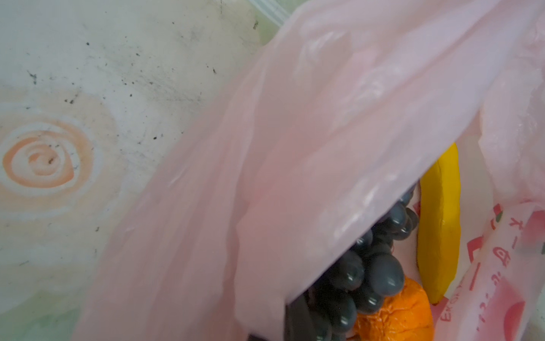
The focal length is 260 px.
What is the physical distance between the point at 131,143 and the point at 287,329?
0.393ft

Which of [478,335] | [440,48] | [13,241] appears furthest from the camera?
[478,335]

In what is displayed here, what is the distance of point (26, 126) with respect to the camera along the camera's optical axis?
12.5 cm

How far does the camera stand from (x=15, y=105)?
0.12 m

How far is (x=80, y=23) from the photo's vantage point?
139 mm

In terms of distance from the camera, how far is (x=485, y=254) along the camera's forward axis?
173mm

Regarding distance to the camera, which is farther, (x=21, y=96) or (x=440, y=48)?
(x=21, y=96)

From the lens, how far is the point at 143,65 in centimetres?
15.0

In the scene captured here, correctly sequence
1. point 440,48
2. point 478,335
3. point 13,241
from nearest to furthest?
point 440,48 < point 13,241 < point 478,335

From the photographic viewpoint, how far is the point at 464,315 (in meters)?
0.15

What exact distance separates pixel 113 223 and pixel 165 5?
0.13m

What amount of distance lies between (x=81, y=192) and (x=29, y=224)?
2.2 cm

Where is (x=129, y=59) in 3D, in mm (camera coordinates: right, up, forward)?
(-83, 61, 147)

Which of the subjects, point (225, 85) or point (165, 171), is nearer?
point (165, 171)

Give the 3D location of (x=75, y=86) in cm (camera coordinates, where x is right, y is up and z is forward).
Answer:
(-10.2, 4.2, 13.5)

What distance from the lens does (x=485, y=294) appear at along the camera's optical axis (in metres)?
0.16

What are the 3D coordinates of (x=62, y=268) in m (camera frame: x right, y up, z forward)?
(-0.095, -0.040, 0.126)

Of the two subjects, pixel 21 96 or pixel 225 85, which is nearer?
pixel 21 96

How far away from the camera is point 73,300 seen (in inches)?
4.98

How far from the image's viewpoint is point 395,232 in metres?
0.14

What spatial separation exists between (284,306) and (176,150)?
10.5 centimetres

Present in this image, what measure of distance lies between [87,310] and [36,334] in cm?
1.8

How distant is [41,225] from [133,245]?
0.04 metres
